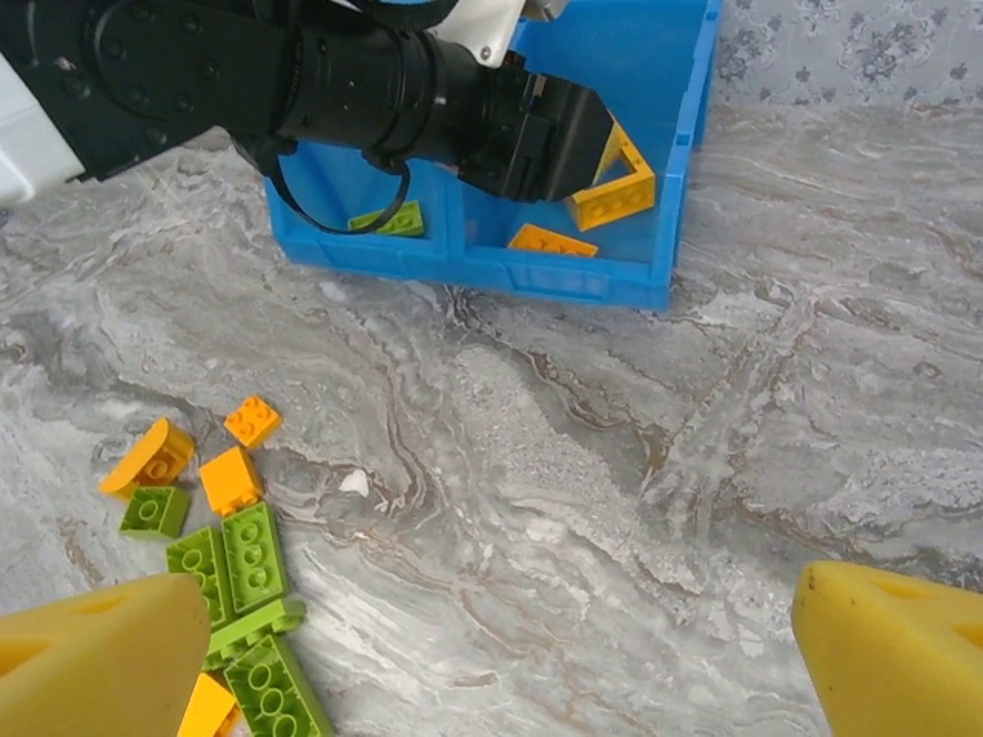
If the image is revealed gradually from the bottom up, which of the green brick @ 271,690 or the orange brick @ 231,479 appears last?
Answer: the orange brick
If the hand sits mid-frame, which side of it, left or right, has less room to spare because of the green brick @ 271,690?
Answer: left
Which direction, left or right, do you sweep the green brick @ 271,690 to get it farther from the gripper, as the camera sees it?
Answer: left
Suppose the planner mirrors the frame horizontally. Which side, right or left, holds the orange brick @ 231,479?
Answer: right
